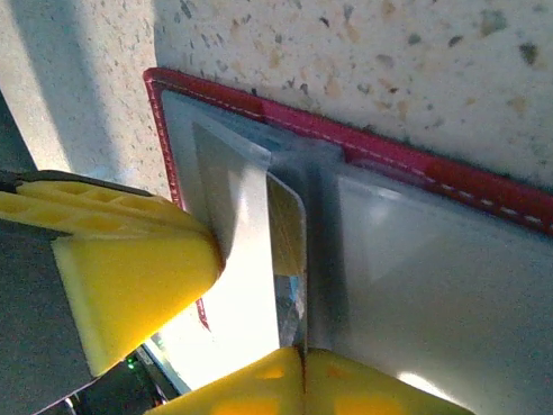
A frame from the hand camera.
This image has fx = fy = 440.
Give me the depth of the spot at pixel (119,92). Close to 17.4 cm.
What is the true 3D distance from the spot at pixel (289,336) to the spot at pixel (355,7)? I get 6.7 cm.
The spot at pixel (501,265) is how far from the camera? About 5.6 cm.
How far into the scene is the spot at pixel (97,80), counting from the camera? It's roughly 19.2 cm from the lens.
I need to know if the spot at pixel (340,174) is closer than 5.7 cm to the camera. (yes/no) no
Please tell me the depth of the spot at pixel (355,7) as seen from the camera. Its depth is about 6.5 cm.
